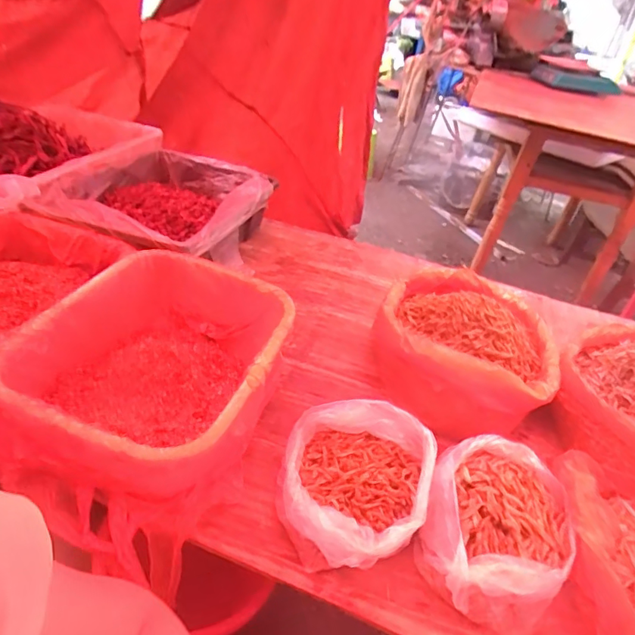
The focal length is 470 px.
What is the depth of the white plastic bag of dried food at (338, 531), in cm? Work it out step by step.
Opposite edges: (356, 399), (356, 567)
Actual size ≈ 22.1 cm
Size in the image = 567 - 399 = 168 px
Distance from the camera = focal length × actual size / size in the image = 470 × 22.1 / 168 = 61.8 cm
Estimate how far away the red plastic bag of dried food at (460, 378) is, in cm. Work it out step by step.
Opposite edges: (372, 354), (559, 354)
Actual size ≈ 33.1 cm
Size in the image = 559 - 372 = 187 px
Distance from the camera = focal length × actual size / size in the image = 470 × 33.1 / 187 = 83.2 cm
